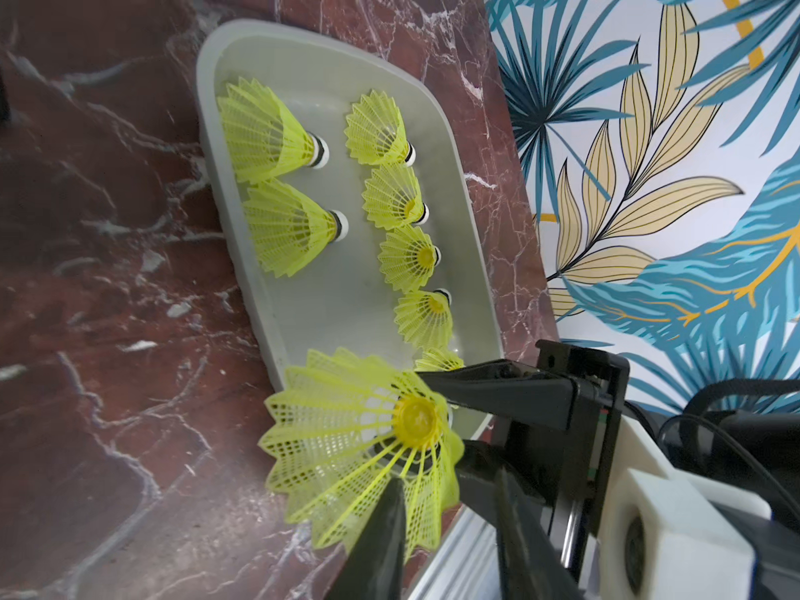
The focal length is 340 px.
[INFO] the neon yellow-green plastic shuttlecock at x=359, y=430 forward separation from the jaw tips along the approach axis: 3 cm
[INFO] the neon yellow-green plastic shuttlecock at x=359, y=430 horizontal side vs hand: left
